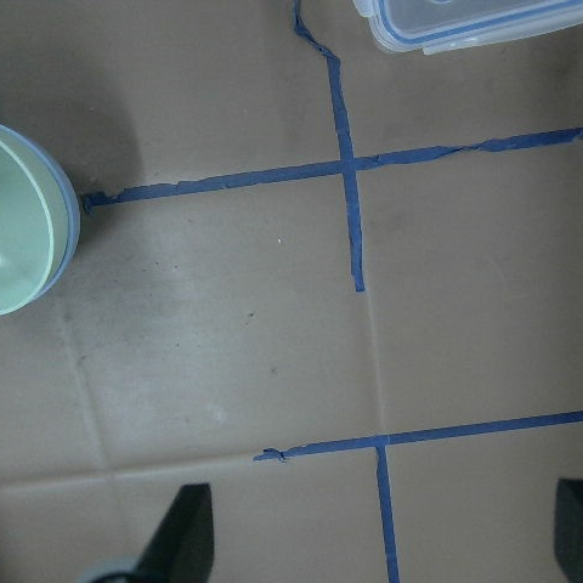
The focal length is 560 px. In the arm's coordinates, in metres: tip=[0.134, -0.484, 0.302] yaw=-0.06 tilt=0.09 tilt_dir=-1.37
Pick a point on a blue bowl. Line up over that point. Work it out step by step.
Blue bowl: pixel (67, 237)
Where the gripper would land: (347, 294)
Offset right in the image ~ -0.193 m
Offset up in the image ~ 0.057 m
Image right, in the arm's axes = (cos(yaw), sin(yaw)) = (cos(-0.06), sin(-0.06)) = (0.998, -0.060)
Image up, in the arm's axes = (-sin(yaw), cos(yaw)) = (0.060, 0.998)
Move = offset right * image right + offset up * image up = -0.193 * (0.998, -0.060) + 0.057 * (0.060, 0.998) = (-0.189, 0.068) m
New position = tip + move = (0.134, -0.484) + (-0.189, 0.068) = (-0.055, -0.416) m
Distance to move = sqrt((-0.189)**2 + 0.068**2) = 0.201 m
Already lined up (within 0.02 m)? 0.201 >= 0.02, so no
